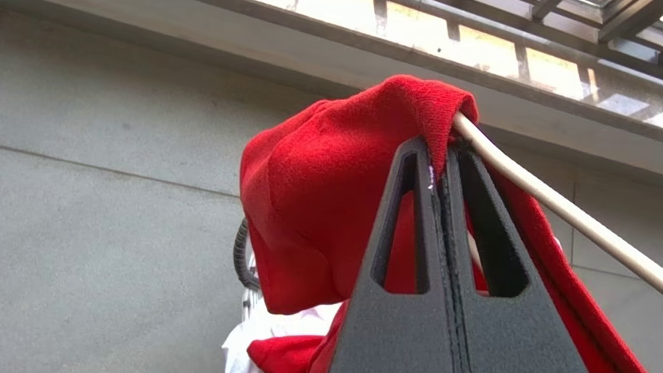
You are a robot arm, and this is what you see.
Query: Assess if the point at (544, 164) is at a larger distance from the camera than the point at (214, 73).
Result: yes
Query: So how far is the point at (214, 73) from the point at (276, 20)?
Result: 22.8cm
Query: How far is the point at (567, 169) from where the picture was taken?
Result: 110.3cm
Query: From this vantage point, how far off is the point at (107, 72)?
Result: 87.5cm
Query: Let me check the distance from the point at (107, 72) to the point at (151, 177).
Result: 19.8cm
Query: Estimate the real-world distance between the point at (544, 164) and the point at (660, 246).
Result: 37.5cm
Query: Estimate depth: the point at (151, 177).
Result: 85.9cm
